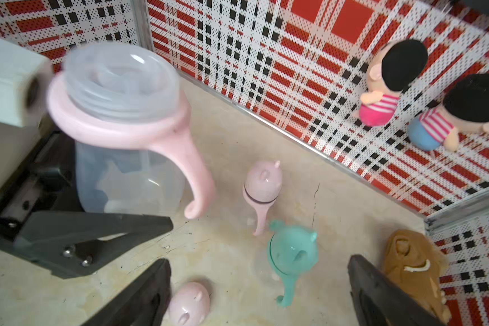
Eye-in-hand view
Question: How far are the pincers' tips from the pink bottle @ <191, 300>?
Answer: around 0.284 m

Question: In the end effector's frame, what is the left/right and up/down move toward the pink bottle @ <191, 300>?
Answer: 0.110 m to the left; 0.232 m down

